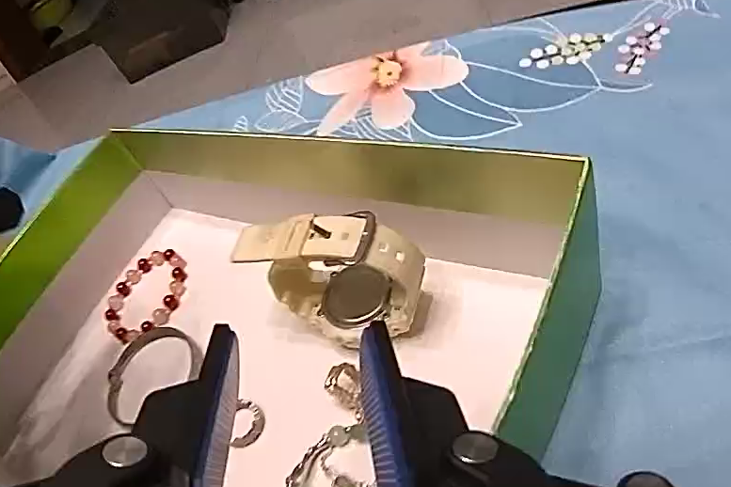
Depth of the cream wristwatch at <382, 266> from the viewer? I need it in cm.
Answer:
20.7 cm
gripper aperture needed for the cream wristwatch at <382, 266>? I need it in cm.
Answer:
6.7 cm
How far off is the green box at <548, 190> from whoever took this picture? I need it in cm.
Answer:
18.4 cm
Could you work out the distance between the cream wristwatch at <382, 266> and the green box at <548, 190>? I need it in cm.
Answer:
6.5 cm
